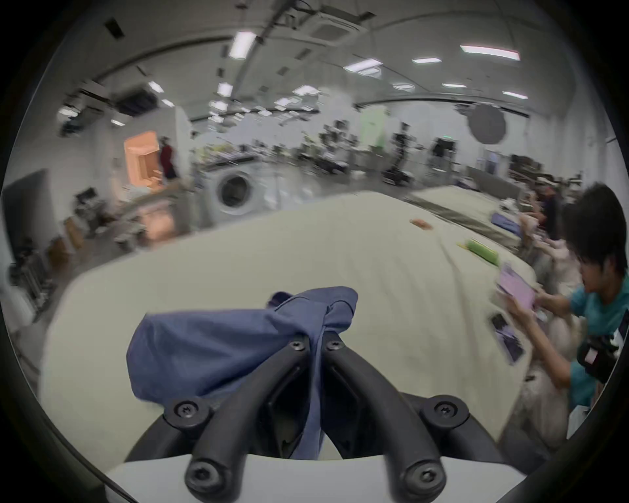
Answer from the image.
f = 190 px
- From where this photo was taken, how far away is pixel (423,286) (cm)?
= 43.7
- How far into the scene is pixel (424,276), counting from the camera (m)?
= 0.467
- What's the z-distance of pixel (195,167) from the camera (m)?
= 1.478
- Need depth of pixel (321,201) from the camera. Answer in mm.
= 978
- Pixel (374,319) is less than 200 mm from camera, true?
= No.
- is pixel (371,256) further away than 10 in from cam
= Yes.
